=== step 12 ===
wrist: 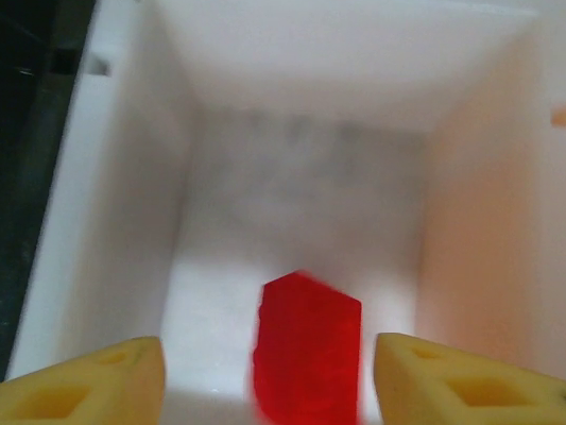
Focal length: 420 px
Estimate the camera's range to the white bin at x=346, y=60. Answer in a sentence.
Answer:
The camera is 127 millimeters from the white bin at x=346, y=60.
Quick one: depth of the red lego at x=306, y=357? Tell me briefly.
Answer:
About 127 millimeters.
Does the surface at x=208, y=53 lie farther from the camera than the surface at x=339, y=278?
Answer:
no
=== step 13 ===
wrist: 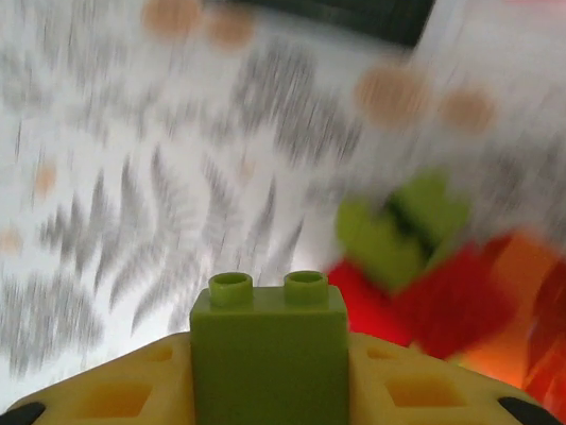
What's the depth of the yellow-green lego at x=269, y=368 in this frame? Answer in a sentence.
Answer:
The camera is 82 millimeters from the yellow-green lego at x=269, y=368.
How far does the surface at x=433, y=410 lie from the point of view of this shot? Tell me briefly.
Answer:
Depth: 62 millimeters.
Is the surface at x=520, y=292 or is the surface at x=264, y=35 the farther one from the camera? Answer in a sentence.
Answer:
The surface at x=264, y=35 sits farther back.
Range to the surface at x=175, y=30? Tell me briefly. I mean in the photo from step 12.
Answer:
About 120 millimeters from the camera.
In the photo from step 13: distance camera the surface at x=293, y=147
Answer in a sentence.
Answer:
It's roughly 236 millimeters from the lens.
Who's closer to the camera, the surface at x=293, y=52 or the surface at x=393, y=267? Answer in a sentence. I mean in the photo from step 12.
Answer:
The surface at x=293, y=52 is closest.
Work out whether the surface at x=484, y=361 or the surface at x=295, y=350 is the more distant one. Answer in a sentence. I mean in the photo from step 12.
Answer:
The surface at x=295, y=350 is further.
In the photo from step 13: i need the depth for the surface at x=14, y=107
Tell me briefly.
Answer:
255 millimeters, roughly.
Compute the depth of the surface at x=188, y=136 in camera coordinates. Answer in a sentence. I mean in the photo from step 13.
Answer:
I'd estimate 243 millimeters.
